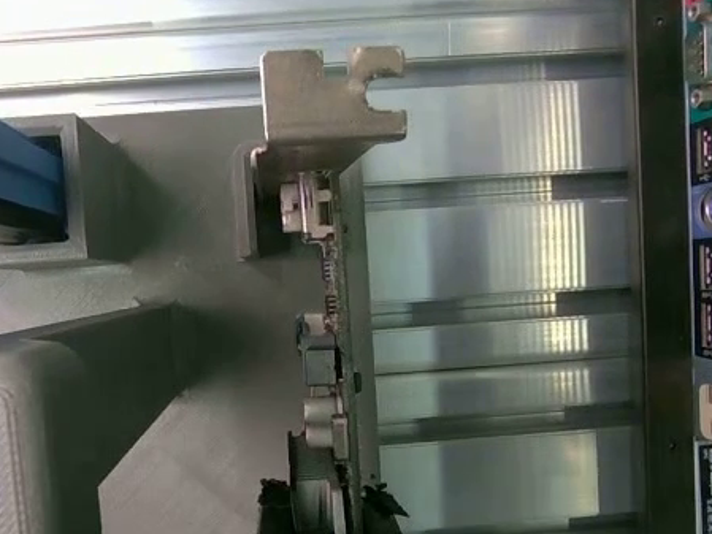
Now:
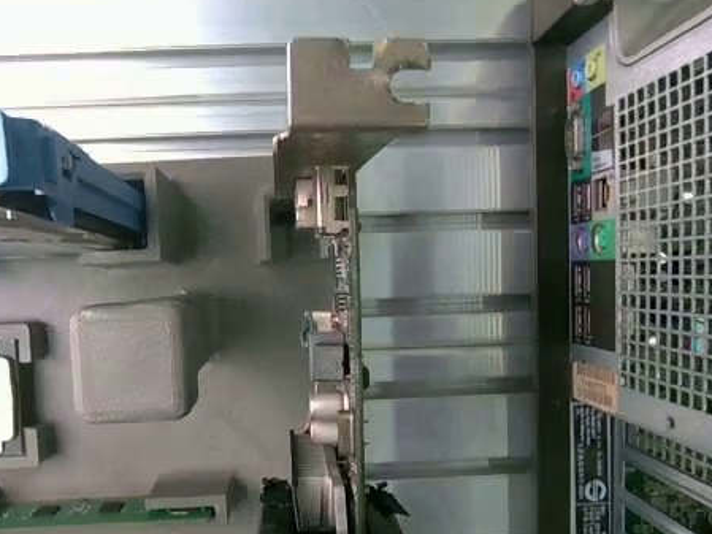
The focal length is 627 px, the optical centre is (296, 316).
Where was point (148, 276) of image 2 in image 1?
[84, 281]
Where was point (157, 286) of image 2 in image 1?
[98, 295]
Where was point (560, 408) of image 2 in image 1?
[680, 449]
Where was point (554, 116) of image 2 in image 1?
[663, 30]
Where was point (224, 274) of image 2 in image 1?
[194, 275]
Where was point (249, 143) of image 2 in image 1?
[224, 88]
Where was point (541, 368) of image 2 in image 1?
[648, 392]
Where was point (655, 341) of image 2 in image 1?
out of view
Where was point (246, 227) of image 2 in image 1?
[223, 206]
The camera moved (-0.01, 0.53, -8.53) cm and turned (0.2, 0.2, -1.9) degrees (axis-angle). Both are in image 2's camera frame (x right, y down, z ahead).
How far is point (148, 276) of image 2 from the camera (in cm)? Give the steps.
In image 1: (84, 281)
Lens distortion: small
Corrected for the turn = (84, 281) rotated by (-0.2, -0.2, 1.9) degrees = (83, 276)
Parallax in x = 83 - 148 = -65 px
Pixels from centre = 83 - 296 = -213 px
Depth = (focal length * move right - pixels from centre * move ahead) / parallax = (627 * (-0.01) - (-213) * (-8.53)) / (-65) = (-6.27 - 1816.89) / (-65) = -1823.16 / (-65) = 28.0 cm
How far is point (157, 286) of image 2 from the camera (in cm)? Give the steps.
In image 1: (98, 295)
Lens distortion: small
Corrected for the turn = (98, 295) rotated by (-0.2, -0.2, 1.9) degrees = (96, 291)
Parallax in x = 96 - 157 = -61 px
Pixels from centre = 96 - 296 = -200 px
Depth = (focal length * move right - pixels from centre * move ahead) / parallax = (627 * (-0.01) - (-200) * (-8.53)) / (-61) = (-6.27 - 1706) / (-61) = -1712.27 / (-61) = 28.1 cm
